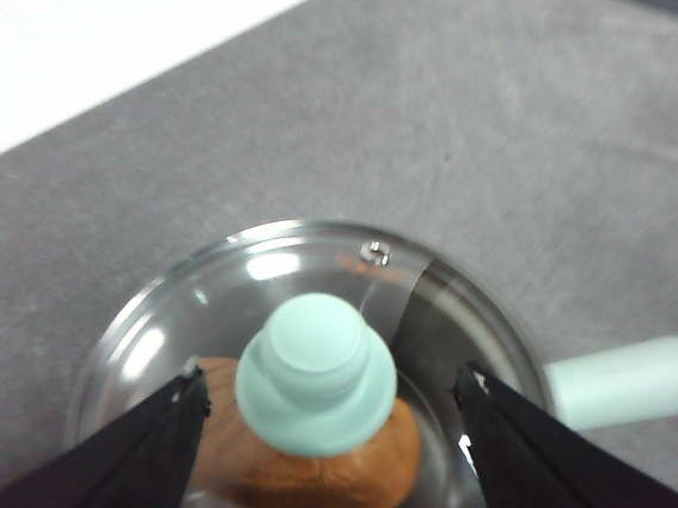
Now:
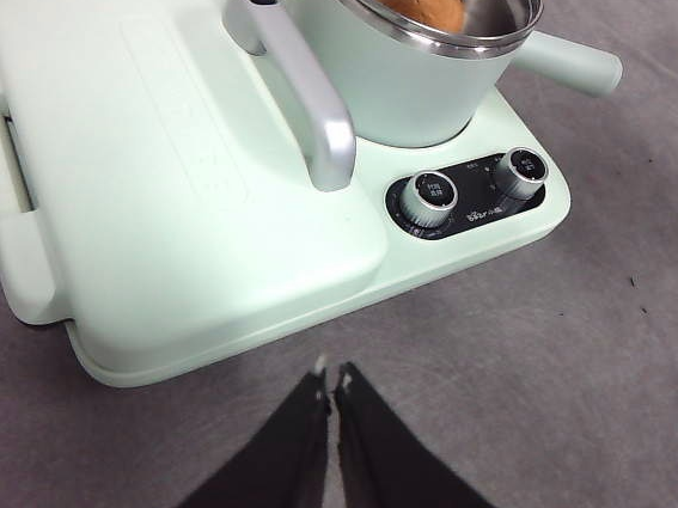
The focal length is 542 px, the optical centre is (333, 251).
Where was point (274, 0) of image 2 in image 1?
out of view
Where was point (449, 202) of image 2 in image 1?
out of view
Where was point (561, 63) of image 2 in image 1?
[613, 407]
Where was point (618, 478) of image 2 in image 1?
out of view
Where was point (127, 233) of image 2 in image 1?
out of view
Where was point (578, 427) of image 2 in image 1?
out of view
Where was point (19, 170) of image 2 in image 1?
out of view
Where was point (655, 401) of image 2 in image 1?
out of view
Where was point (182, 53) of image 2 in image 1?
out of view
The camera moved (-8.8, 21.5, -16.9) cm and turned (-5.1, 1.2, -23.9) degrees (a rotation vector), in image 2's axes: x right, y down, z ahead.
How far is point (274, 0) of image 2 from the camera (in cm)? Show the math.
In image 1: out of view, so can't triangulate
Estimated depth ≈ 32.0 cm
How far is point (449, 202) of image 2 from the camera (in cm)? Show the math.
In image 1: out of view, so can't triangulate
Estimated depth ≈ 34.4 cm
